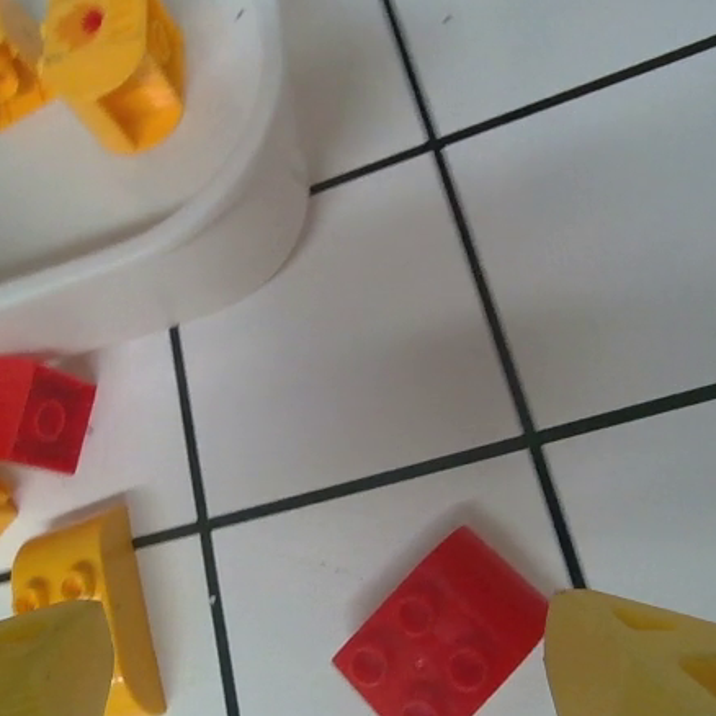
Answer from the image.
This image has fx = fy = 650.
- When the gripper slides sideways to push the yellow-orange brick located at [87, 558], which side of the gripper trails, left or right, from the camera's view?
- Right
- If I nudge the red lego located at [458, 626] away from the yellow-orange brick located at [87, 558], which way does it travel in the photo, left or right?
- Right
